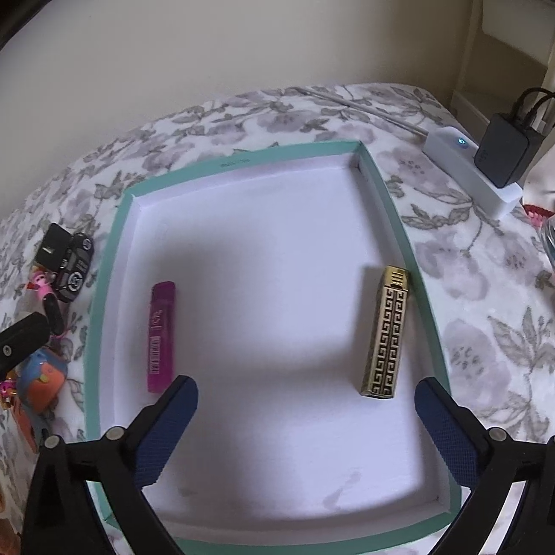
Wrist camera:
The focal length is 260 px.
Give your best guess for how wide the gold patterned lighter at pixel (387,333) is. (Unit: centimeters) 1.7 cm
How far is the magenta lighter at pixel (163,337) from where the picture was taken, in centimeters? 15.7 cm
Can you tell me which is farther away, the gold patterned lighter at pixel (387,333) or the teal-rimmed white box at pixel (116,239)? the teal-rimmed white box
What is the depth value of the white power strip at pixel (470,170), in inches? 7.6 in
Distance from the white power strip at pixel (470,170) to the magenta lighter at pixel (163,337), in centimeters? 29.7 cm
